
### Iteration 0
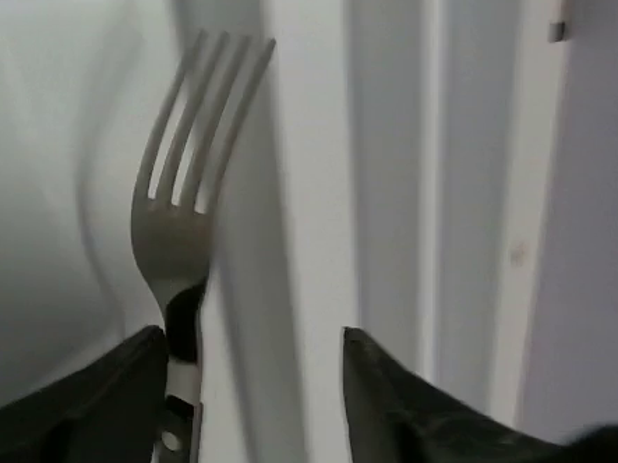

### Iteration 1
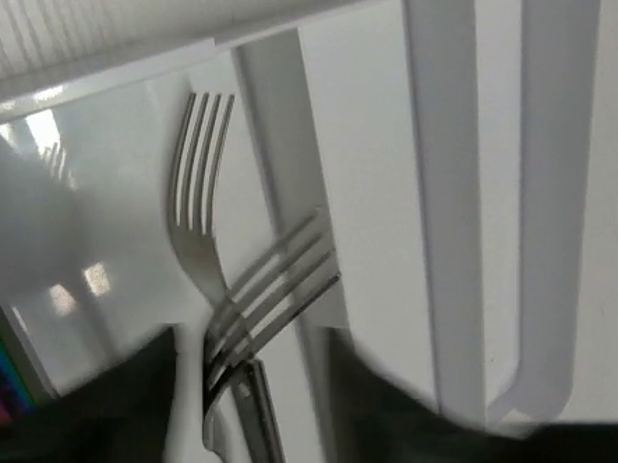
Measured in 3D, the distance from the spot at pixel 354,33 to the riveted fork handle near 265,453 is 17.7cm.
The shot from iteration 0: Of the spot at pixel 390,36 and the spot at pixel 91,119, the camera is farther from the spot at pixel 390,36.
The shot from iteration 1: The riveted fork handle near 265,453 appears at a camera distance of 23.4cm.
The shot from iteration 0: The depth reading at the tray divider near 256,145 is 15.8cm.
